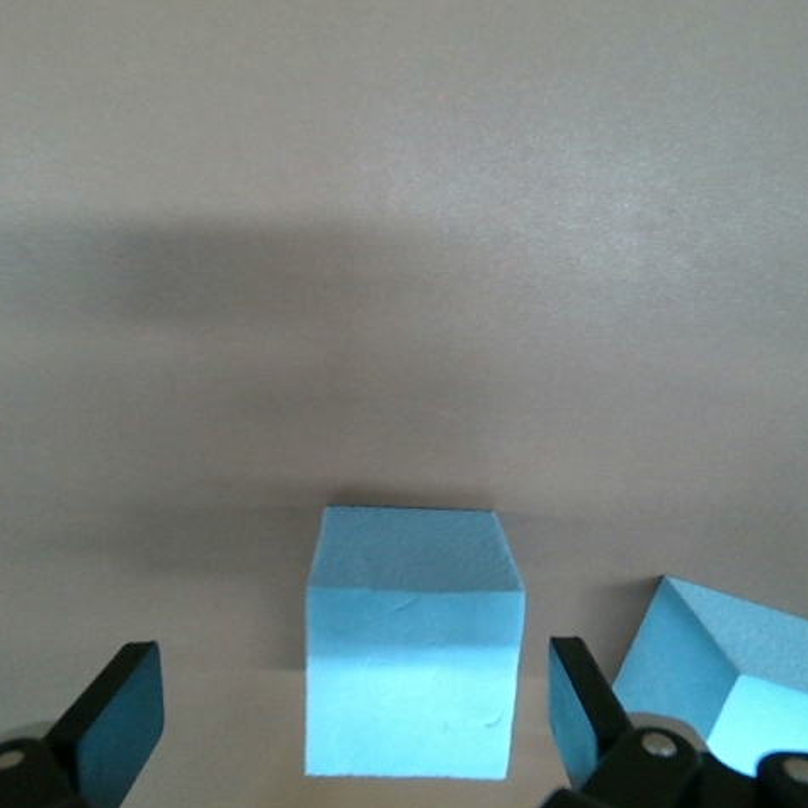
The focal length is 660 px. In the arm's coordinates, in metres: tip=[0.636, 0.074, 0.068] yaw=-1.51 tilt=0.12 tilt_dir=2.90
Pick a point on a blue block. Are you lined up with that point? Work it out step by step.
Blue block: at (412, 664)
Where the gripper would land: (360, 620)
Gap right in the picture ≈ 0.014 m
Gap up in the picture ≈ -0.013 m
Picture right, in the arm's axes = (cos(yaw), sin(yaw)) = (cos(-1.51), sin(-1.51)) = (0.061, -0.998)
Picture up, in the arm's axes = (-sin(yaw), cos(yaw)) = (0.998, 0.061)
Move = gap right × picture right + gap up × picture up = 0.014 × (0.061, -0.998) + (-0.013) × (0.998, 0.061) = (-0.012, -0.015) m
New position = tip + move = (0.636, 0.074) + (-0.012, -0.015) = (0.624, 0.059) m
Length of the move = √((-0.012)² + (-0.015)²) = 0.019 m
Lined up (within 0.02 m)? 0.019 < 0.02, so yes
